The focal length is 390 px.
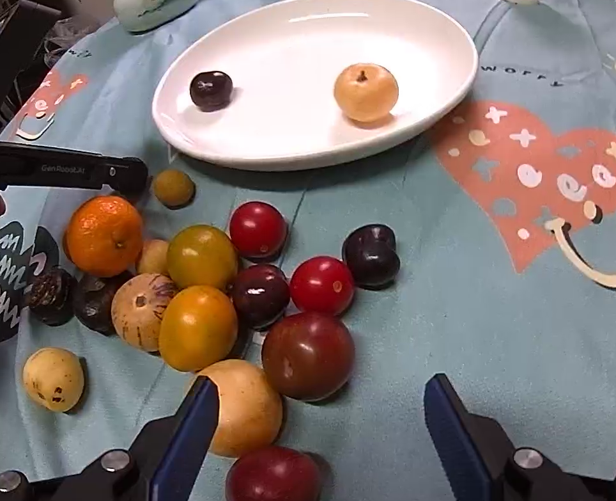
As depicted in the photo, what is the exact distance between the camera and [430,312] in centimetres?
18.5

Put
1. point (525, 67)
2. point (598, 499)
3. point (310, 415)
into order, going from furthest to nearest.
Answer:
point (525, 67)
point (310, 415)
point (598, 499)

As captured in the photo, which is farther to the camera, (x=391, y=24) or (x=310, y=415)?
(x=391, y=24)

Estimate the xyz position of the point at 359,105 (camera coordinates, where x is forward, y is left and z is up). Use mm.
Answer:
(241, -32, 94)

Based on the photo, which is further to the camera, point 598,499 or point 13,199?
point 13,199

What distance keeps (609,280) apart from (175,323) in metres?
0.23

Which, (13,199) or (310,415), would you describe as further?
(13,199)

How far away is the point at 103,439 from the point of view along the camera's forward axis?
0.18 metres

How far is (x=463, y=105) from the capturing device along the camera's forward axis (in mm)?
258

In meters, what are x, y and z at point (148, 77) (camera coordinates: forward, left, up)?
(0.378, 0.175, 0.192)

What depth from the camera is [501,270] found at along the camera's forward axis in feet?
0.62

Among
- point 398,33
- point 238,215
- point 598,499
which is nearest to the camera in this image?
point 598,499

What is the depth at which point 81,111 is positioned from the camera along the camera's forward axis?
379 millimetres

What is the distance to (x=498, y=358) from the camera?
0.17 meters

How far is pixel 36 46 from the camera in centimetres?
14.7

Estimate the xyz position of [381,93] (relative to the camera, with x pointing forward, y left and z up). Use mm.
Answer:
(234, -46, 100)

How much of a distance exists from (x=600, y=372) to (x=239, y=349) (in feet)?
0.60

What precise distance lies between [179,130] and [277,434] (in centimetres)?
22.4

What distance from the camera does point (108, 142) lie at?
32.7cm

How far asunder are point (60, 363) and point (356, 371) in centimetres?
16.4

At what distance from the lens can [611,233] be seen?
0.593 feet

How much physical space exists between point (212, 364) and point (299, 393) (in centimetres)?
4.3

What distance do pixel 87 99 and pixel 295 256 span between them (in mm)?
361
